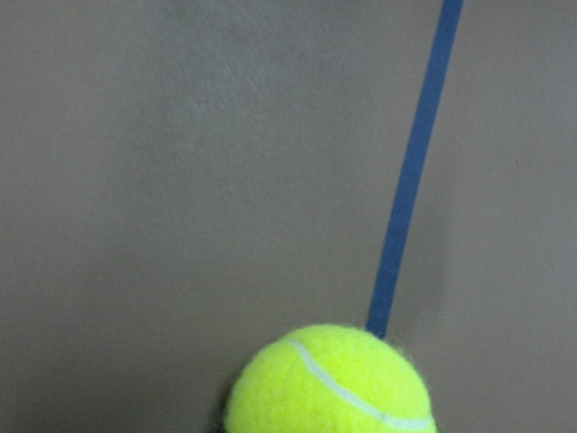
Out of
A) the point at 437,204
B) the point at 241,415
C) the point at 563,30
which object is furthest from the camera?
the point at 563,30

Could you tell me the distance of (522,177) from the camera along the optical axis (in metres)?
0.202

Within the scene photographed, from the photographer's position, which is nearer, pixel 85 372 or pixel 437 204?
pixel 85 372

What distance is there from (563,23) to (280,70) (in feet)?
0.501

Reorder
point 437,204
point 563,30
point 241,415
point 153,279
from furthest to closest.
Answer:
point 563,30
point 437,204
point 153,279
point 241,415

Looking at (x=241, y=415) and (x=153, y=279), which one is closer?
(x=241, y=415)

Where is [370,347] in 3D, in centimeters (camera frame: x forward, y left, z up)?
(14.6, -2.8, -4.6)

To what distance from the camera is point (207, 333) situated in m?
0.163

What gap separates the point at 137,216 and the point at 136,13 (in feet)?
0.256

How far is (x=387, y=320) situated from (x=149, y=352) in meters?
0.099

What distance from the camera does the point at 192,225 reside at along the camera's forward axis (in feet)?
0.535

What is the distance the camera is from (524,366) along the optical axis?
0.199 m

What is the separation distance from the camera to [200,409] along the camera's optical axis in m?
0.161

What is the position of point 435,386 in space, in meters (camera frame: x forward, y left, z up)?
(0.186, -0.065, -0.077)

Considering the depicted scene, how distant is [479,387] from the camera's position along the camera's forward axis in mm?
192

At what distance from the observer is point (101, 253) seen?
0.507 feet

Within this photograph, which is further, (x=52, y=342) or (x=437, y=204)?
(x=437, y=204)

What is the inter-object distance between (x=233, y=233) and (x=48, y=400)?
8.9cm

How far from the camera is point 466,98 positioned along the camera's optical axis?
195 millimetres

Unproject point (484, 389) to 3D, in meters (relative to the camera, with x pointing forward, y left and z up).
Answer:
(0.193, -0.090, -0.081)

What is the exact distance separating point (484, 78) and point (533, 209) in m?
0.068

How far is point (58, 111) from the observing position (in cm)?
15.2

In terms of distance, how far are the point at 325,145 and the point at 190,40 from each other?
0.069m
